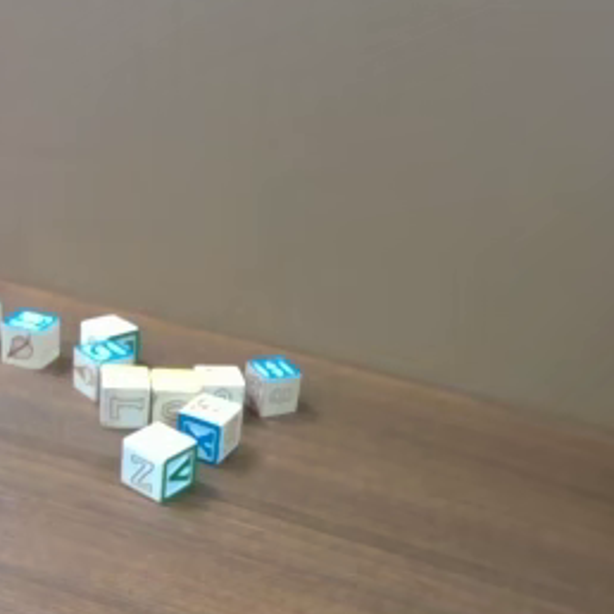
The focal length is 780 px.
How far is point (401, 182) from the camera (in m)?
0.586
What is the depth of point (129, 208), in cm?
63.9
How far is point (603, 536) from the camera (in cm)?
48.0
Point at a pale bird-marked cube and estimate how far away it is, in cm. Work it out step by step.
Pixel: (158, 460)
Edges: (159, 424), (159, 500)
Span in the image = 500 - 424 = 76 px
Actual span ≈ 4.3 cm
Distance from the camera = focal length · actual span / span in the image = 780 · 4.3 / 76 = 44.1 cm
